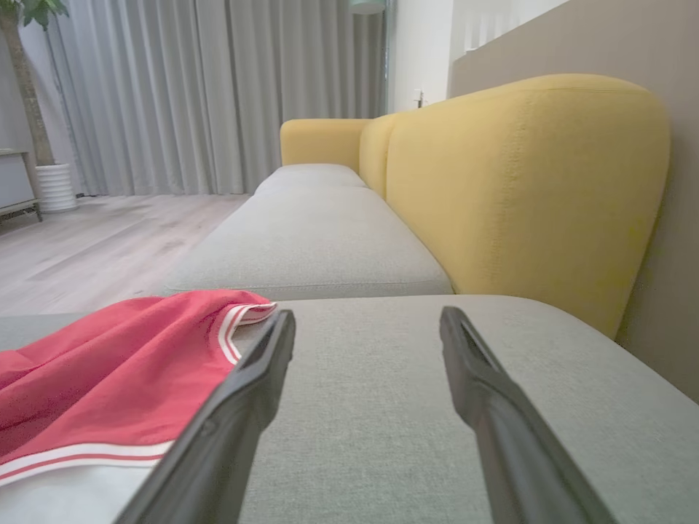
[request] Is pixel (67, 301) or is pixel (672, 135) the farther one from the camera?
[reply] Pixel (67, 301), by depth.
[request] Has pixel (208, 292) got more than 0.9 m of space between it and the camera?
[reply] no
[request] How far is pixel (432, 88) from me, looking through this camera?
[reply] Looks like 2.00 m.
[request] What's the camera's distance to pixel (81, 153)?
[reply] 3.48 m, roughly.
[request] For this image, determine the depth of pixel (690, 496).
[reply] I'd say 0.20 m.
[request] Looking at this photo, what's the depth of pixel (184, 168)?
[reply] 3.56 m, roughly.
